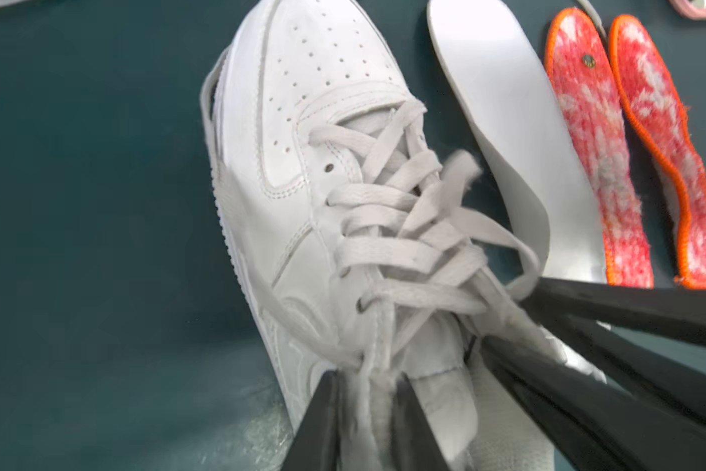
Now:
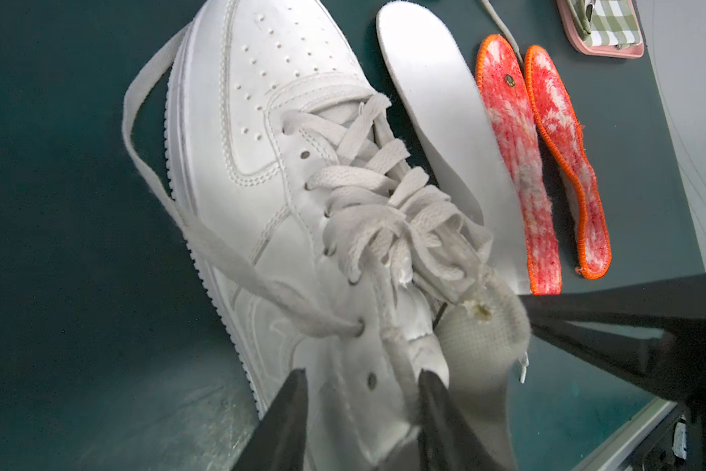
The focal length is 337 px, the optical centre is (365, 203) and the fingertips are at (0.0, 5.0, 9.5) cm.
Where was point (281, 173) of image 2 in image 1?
[306, 186]
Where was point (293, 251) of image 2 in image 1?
[312, 268]
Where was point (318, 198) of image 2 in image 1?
[337, 215]
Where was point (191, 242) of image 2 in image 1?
[230, 249]
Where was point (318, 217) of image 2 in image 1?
[336, 235]
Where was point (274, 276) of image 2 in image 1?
[294, 292]
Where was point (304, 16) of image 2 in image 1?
[338, 21]
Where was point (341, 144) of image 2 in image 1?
[368, 156]
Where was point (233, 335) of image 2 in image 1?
[265, 343]
